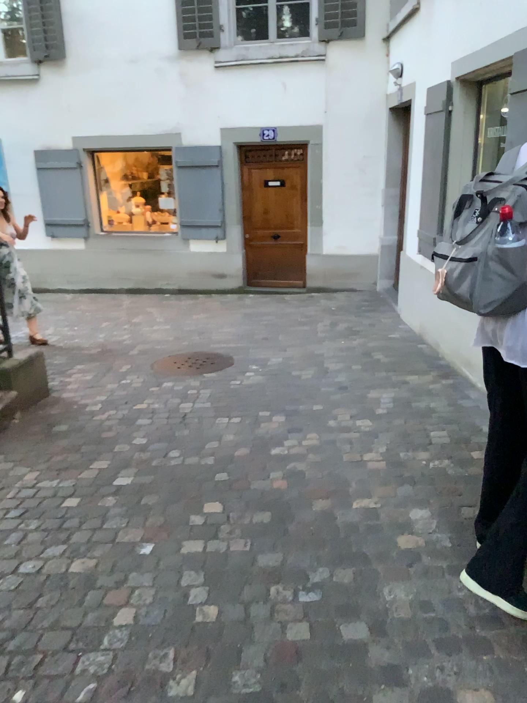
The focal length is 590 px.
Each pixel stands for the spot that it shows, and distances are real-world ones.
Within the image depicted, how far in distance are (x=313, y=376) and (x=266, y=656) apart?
291 cm

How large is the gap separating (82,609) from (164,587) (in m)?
0.29

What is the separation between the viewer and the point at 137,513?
2703 mm

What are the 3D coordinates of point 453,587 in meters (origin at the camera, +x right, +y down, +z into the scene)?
(0.67, 0.86, 2.06)

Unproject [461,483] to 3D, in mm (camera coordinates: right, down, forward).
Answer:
(932, 654, 2758)

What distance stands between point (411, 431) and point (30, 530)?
2089mm

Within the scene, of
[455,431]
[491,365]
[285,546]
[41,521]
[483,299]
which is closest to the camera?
[483,299]

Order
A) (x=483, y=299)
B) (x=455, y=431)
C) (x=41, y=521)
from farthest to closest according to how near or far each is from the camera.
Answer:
(x=455, y=431) → (x=41, y=521) → (x=483, y=299)

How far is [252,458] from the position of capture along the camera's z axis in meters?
3.21

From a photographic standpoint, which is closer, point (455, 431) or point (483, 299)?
point (483, 299)

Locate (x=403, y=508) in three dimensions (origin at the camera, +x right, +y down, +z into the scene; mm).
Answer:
(621, 722, 2586)

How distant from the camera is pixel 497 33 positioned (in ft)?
12.0

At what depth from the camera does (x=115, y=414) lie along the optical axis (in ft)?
13.2

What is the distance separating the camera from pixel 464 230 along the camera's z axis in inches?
68.0

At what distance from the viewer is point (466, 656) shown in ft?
5.77

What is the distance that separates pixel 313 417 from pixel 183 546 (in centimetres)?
153

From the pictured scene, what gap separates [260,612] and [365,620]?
0.35m

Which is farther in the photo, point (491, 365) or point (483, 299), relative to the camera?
point (491, 365)

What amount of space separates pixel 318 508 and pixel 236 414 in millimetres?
1334

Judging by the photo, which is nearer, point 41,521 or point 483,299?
point 483,299

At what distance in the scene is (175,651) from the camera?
185cm

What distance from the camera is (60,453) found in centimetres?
344

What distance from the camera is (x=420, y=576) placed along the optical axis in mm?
2129
